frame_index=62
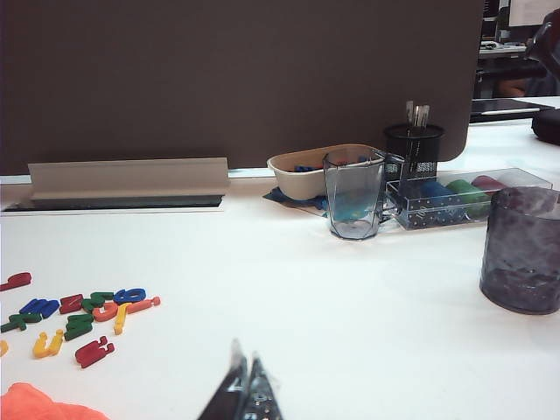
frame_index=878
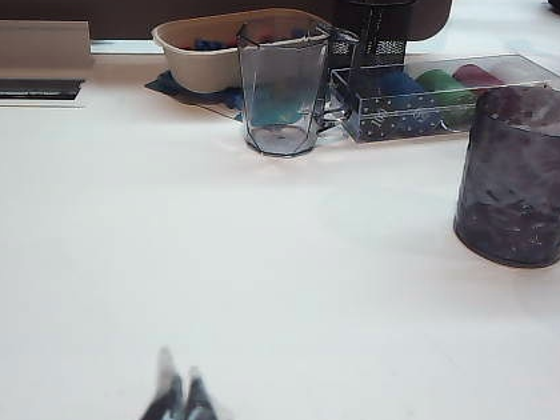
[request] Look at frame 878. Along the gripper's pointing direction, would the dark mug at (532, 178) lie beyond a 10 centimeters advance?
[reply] Yes.
